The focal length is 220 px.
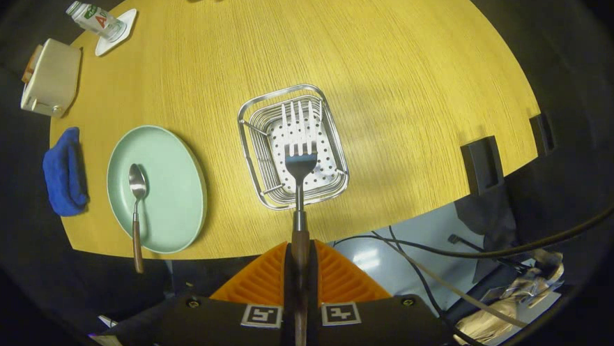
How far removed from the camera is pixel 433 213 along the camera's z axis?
3.336 ft

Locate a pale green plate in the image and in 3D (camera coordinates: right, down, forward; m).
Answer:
(171, 174), at (-0.191, 0.008, 0.277)

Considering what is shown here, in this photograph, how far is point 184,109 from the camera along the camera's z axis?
0.916 ft

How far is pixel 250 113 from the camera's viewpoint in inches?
10.71

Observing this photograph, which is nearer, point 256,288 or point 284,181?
point 256,288

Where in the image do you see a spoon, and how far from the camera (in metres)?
(136, 206), 0.274 metres

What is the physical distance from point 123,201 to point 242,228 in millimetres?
221

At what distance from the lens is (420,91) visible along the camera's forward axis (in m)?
0.255

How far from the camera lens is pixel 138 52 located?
274mm

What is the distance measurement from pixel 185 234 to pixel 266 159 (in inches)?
6.90

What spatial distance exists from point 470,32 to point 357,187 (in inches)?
14.95

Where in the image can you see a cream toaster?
(51, 78)

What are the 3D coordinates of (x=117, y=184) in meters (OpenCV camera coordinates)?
(-0.315, 0.033, 0.273)

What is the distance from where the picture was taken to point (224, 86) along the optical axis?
27.3 centimetres

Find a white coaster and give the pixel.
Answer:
[128,20]

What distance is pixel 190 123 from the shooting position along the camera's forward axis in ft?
0.922

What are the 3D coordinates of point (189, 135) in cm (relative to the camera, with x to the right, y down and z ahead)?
(-16.6, -5.7, 28.2)

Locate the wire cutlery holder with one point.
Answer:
[330,192]

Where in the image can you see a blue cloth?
[65,172]

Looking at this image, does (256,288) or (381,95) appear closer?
(256,288)

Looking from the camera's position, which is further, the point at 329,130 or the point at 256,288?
the point at 329,130

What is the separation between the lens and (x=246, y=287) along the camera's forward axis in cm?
9.0

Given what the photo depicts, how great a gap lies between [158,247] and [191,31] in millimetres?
410
